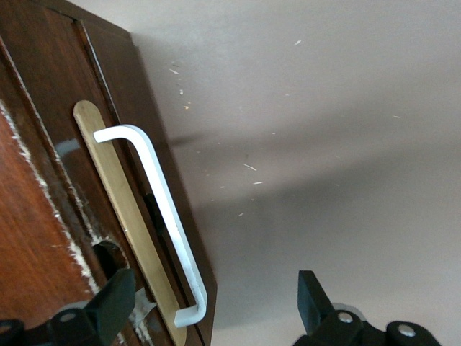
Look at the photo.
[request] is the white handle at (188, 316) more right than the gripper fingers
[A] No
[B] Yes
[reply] A
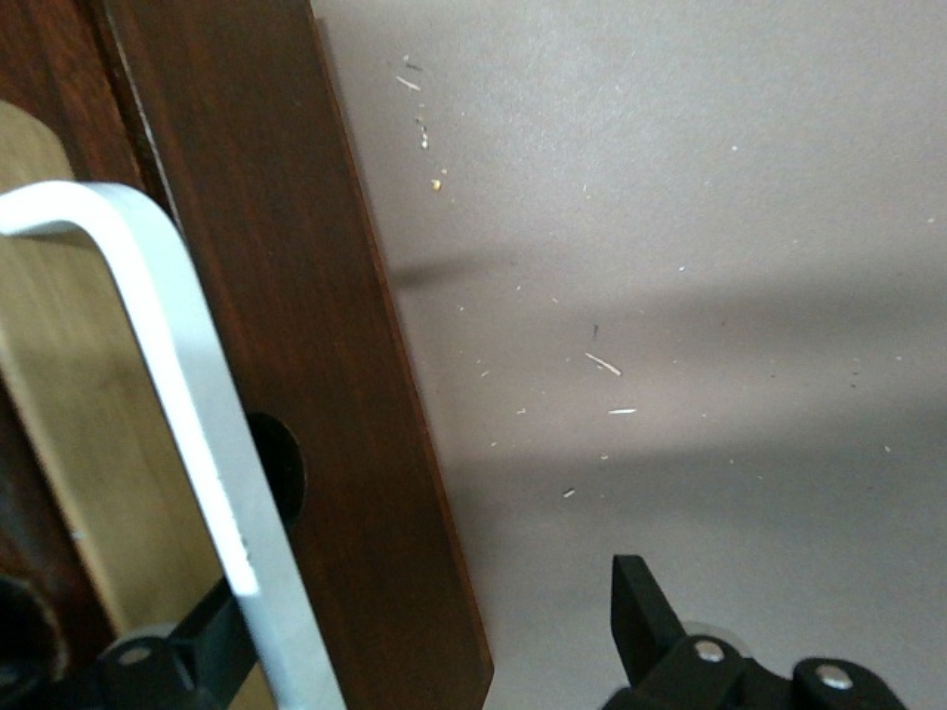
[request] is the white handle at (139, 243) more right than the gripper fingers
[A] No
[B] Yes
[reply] A
